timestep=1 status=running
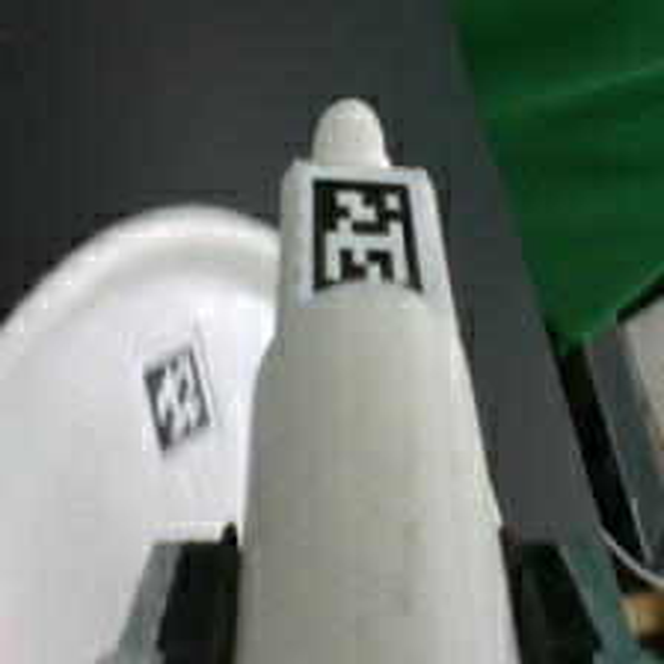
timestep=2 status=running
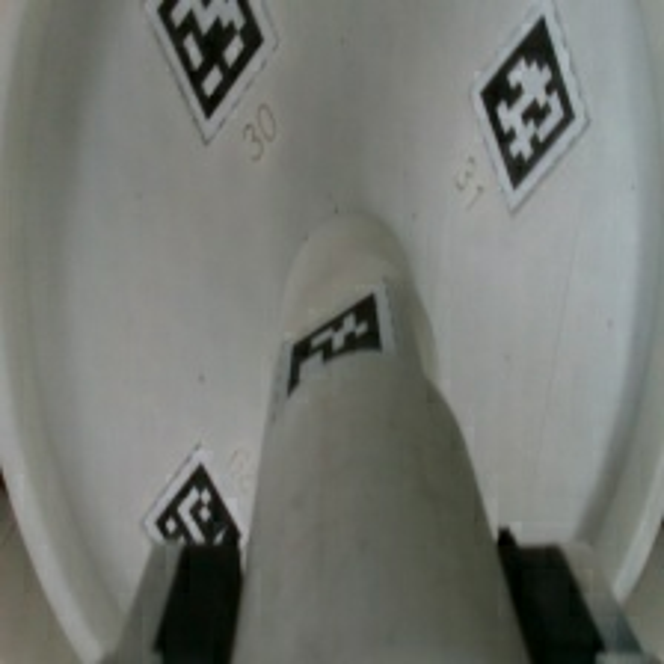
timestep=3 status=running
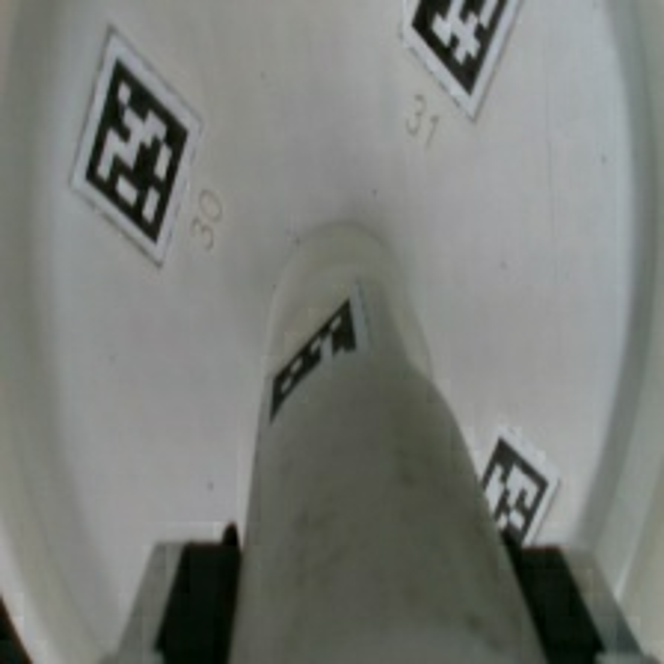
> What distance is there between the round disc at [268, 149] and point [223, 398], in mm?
~43 mm
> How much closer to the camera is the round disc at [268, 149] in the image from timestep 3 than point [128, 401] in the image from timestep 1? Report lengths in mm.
39 mm
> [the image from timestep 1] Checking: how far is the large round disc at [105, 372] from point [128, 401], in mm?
~10 mm
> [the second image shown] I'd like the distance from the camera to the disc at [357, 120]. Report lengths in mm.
~132 mm
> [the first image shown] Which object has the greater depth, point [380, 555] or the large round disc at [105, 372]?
the large round disc at [105, 372]
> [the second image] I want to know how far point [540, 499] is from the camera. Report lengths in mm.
~157 mm
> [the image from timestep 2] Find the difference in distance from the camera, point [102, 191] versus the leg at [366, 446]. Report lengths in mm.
~61 mm
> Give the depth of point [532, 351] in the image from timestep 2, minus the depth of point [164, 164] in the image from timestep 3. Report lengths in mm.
22 mm
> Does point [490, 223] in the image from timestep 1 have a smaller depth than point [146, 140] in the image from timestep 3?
no
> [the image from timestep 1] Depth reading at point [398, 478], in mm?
~69 mm
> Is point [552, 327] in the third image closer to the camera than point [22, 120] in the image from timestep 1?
yes
